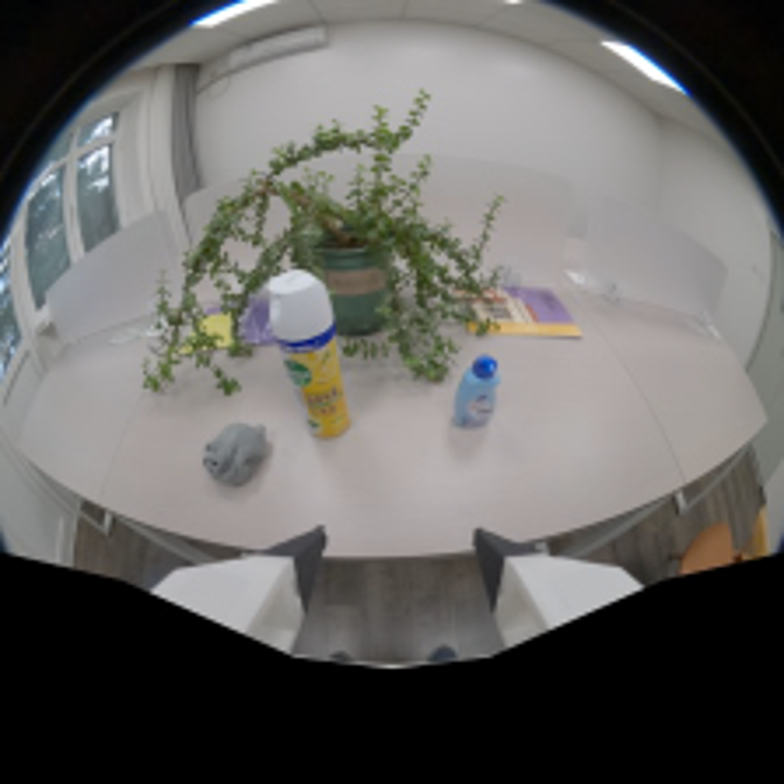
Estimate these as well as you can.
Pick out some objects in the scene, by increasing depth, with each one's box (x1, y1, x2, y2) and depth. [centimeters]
- yellow spray can: [270, 270, 350, 438], 26.8 cm
- gray animal figurine: [203, 424, 266, 486], 33.7 cm
- blue plastic bottle: [455, 354, 500, 427], 34.7 cm
- green potted plant: [144, 91, 500, 396], 43.1 cm
- purple and yellow book: [472, 287, 581, 336], 59.8 cm

